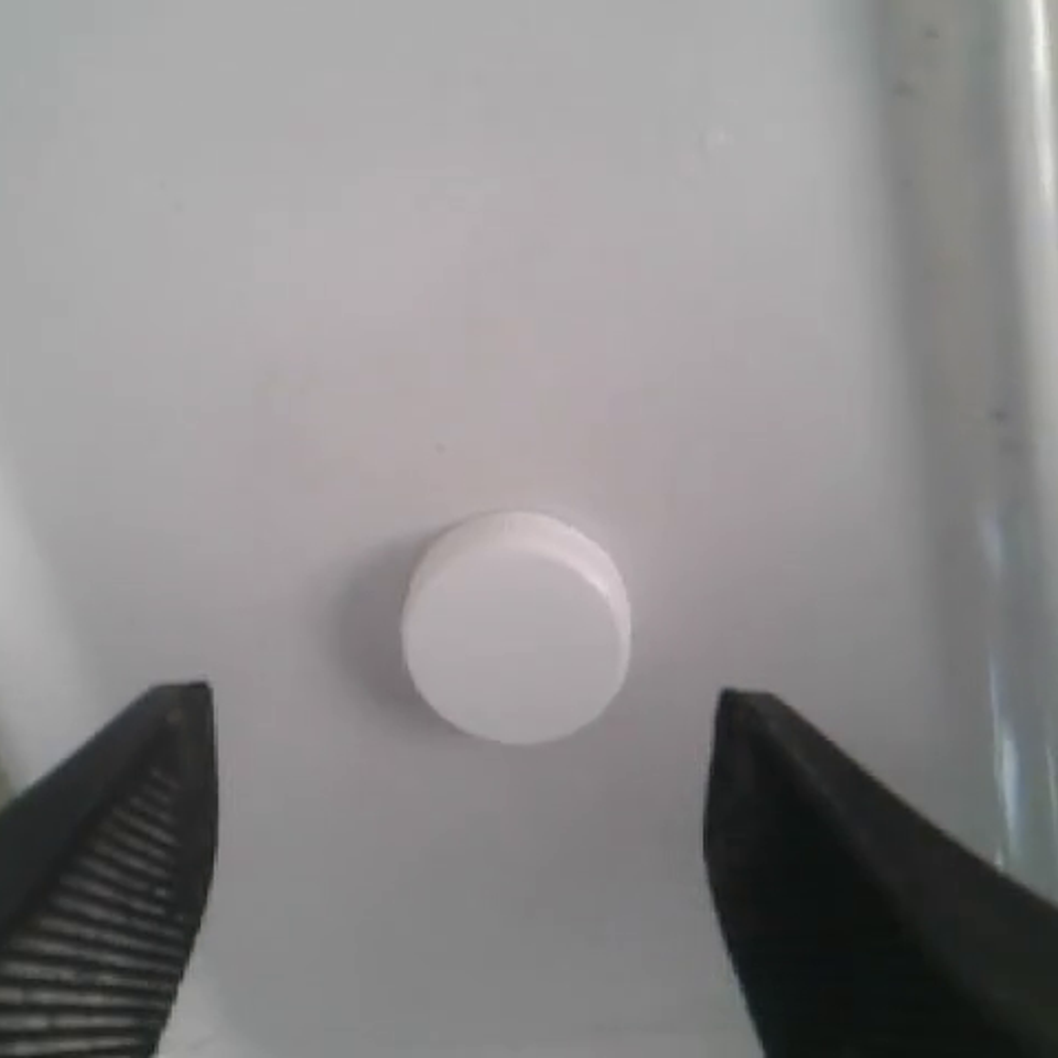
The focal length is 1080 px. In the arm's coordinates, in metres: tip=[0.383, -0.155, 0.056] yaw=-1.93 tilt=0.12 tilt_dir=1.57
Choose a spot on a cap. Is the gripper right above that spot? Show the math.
Cap: pixel (519, 627)
Where the gripper would land: (516, 520)
Gap right in the picture: about 0.002 m
Gap up in the picture: about -0.017 m
Picture right, in the arm's axes = (cos(yaw), sin(yaw)) = (cos(-1.93), sin(-1.93)) = (-0.352, -0.936)
Picture up, in the arm's axes = (-sin(yaw), cos(yaw)) = (0.936, -0.352)
Move = gap right * picture right + gap up * picture up = 0.002 * (-0.352, -0.936) + (-0.017) * (0.936, -0.352) = (-0.017, 0.004) m
Goal = tip + move = (0.383, -0.155) + (-0.017, 0.004) = (0.366, -0.151) m
Distance to move = sqrt((-0.017)^2 + 0.004^2) = 0.017 m
Lined up (within 0.02 m)? 0.017 < 0.02, so yes
